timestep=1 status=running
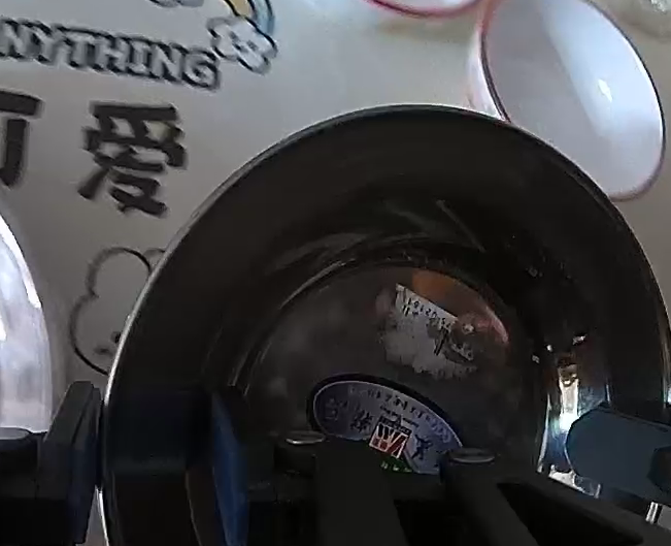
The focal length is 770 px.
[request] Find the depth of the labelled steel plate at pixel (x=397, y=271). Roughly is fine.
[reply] approximately 19 centimetres
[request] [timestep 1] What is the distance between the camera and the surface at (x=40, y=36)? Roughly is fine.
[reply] approximately 23 centimetres
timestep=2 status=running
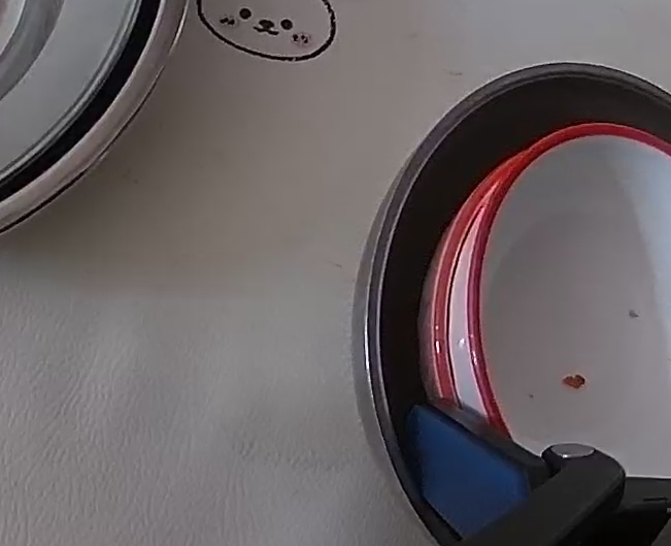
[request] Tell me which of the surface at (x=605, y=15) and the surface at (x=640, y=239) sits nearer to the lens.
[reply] the surface at (x=640, y=239)
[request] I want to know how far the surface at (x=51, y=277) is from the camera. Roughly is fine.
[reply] approximately 18 centimetres
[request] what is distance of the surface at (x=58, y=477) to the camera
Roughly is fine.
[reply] approximately 18 centimetres
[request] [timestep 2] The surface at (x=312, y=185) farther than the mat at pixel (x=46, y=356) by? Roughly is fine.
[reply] approximately 3 centimetres
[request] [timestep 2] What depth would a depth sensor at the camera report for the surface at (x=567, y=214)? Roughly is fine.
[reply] approximately 18 centimetres
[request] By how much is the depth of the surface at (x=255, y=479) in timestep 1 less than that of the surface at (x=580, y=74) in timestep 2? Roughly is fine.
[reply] 7 centimetres
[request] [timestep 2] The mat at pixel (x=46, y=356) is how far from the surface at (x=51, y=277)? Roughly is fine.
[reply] approximately 2 centimetres
